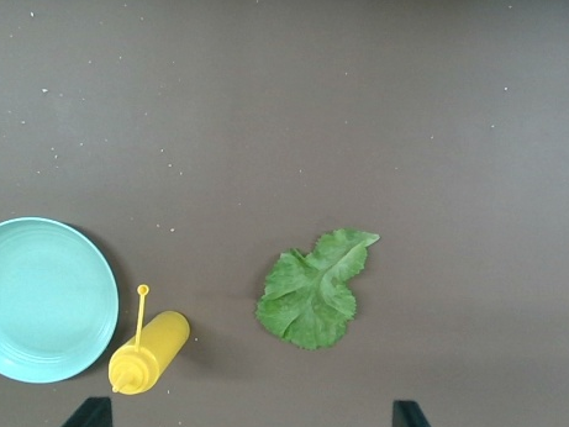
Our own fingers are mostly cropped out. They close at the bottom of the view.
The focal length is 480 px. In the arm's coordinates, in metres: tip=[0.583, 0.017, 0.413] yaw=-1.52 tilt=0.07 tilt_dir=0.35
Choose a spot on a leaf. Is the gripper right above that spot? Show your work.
Leaf: pixel (307, 304)
Where the gripper would land: (282, 269)
Offset right in the picture ≈ 0.030 m
Offset up in the picture ≈ -0.043 m
Picture right, in the arm's axes = (cos(yaw), sin(yaw)) = (cos(-1.52), sin(-1.52)) = (0.051, -0.999)
Picture up, in the arm's axes = (-sin(yaw), cos(yaw)) = (0.999, 0.051)
Move = offset right · picture right + offset up · picture up = 0.030 · (0.051, -0.999) + (-0.043) · (0.999, 0.051) = (-0.041, -0.032) m
New position = tip + move = (0.583, 0.017) + (-0.041, -0.032) = (0.542, -0.015) m
Length of the move = √((-0.041)² + (-0.032)²) = 0.052 m
Lined up (within 0.02 m)? 0.052 ≥ 0.02, so no
